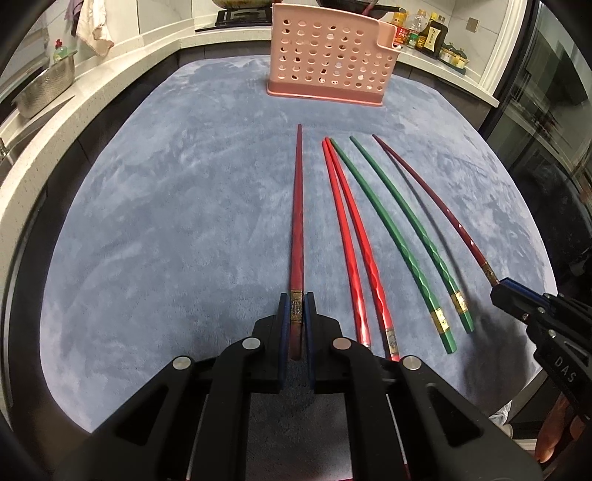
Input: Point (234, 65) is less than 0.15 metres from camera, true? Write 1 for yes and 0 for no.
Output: 0
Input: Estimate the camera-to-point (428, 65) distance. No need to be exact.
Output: Its depth is about 0.53 metres.
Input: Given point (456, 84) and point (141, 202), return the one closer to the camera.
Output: Looks like point (141, 202).
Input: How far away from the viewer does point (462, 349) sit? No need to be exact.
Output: Depth: 0.13 metres.
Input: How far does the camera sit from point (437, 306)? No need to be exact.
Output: Roughly 0.15 metres from the viewpoint.
